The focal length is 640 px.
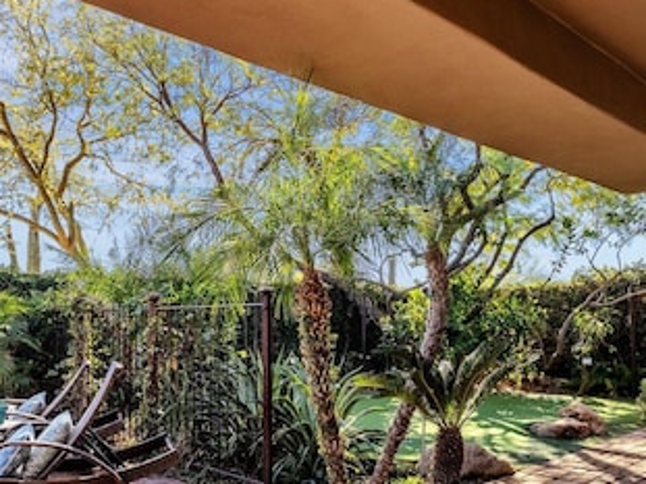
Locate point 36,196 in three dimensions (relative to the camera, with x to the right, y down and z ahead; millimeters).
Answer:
(-4708, -701, 11326)

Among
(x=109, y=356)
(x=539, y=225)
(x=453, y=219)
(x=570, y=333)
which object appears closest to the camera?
(x=453, y=219)

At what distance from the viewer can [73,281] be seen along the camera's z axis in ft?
27.3

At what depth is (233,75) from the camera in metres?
10.3

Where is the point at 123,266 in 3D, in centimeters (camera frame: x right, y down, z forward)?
(-215, 30, 728)

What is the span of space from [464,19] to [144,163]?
8.68m

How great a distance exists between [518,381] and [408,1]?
7978mm

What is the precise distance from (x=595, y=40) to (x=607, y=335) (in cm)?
706

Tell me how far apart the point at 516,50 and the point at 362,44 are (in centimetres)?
90

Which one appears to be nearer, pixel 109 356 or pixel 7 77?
pixel 109 356

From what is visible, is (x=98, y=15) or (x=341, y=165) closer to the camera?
(x=341, y=165)

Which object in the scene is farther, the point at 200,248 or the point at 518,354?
the point at 518,354

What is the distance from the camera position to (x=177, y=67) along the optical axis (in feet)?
33.2

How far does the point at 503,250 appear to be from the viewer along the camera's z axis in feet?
31.7

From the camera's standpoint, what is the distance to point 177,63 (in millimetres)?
10115

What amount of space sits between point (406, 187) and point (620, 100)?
1.70 meters

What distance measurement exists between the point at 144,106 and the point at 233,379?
619cm

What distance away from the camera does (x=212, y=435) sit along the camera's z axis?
5.60 m

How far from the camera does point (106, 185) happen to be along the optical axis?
11.7 metres

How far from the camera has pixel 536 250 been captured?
9.79 meters

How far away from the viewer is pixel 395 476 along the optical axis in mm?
5268

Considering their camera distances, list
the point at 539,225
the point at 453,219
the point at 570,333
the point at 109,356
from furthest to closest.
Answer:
the point at 570,333 > the point at 539,225 > the point at 109,356 > the point at 453,219

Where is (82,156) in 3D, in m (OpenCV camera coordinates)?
(-3.80, -1.31, 10.91)
